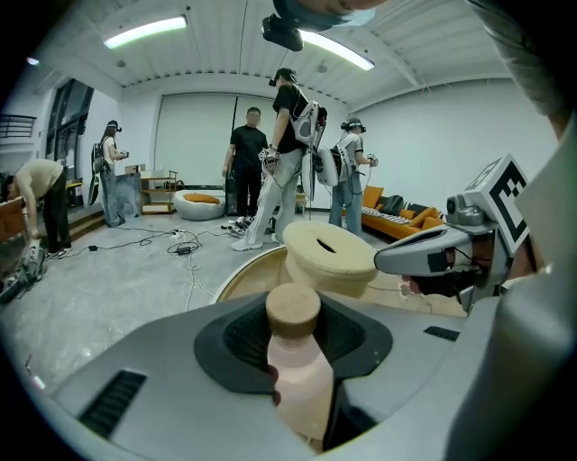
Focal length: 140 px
Camera-to-pixel (x=334, y=113) range?
~280 cm.
i need the depth for pixel (x=180, y=303)
~59 cm.
Who's closer to the camera, pixel (x=272, y=148) or pixel (x=176, y=160)?
Pixel (x=272, y=148).
Looking at this photo, what's the depth of pixel (x=168, y=241)?
~120 cm.
